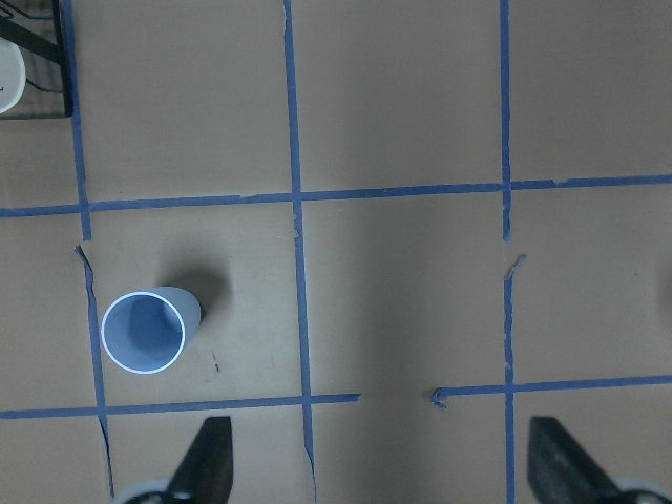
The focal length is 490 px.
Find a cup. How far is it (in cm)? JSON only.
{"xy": [150, 324], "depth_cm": 54.9}
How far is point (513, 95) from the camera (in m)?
0.550
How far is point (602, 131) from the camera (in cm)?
55.6
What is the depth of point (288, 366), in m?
0.572
